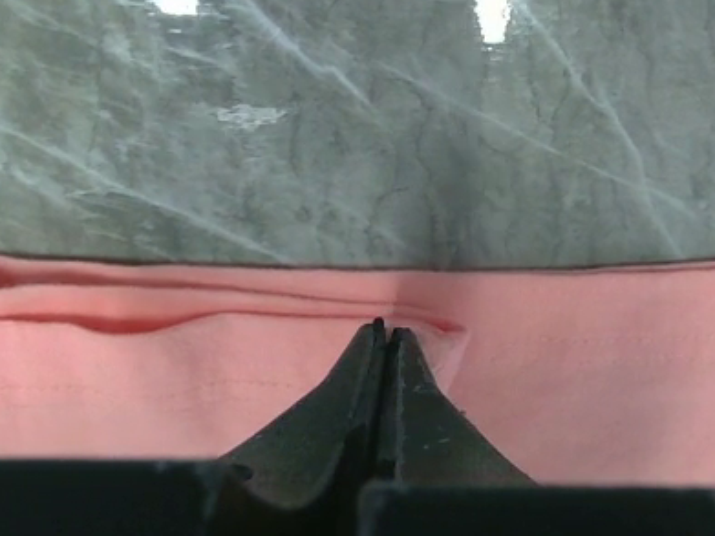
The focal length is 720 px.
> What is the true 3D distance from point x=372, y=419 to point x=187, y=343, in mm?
92 mm
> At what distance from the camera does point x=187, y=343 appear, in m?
0.177 m
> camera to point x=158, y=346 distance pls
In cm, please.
17.7 cm
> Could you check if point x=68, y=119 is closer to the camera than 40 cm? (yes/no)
yes
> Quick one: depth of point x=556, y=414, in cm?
18.4 cm
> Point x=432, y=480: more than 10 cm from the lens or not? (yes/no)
no
